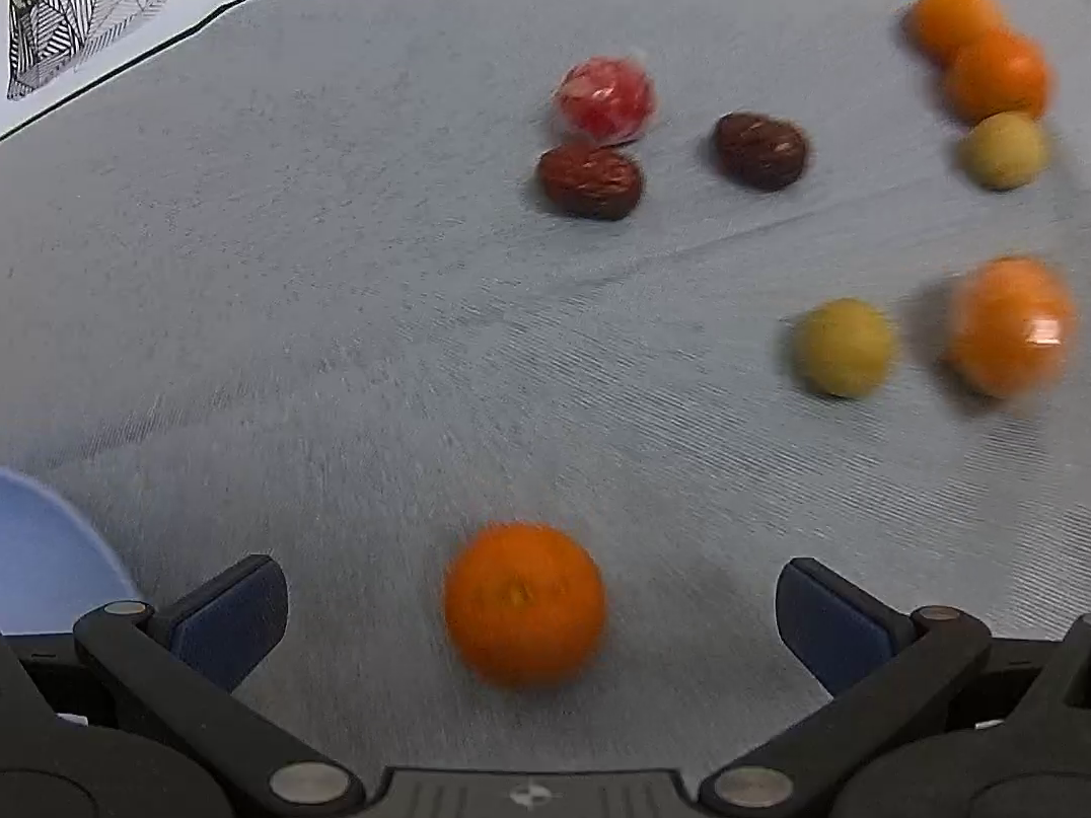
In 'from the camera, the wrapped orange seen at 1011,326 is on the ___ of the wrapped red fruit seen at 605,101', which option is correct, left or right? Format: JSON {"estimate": "right"}
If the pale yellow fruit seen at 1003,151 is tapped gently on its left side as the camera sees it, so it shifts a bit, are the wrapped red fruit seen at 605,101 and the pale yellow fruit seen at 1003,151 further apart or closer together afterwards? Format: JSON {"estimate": "further apart"}
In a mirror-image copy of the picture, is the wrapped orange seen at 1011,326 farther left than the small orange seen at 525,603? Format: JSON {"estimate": "yes"}
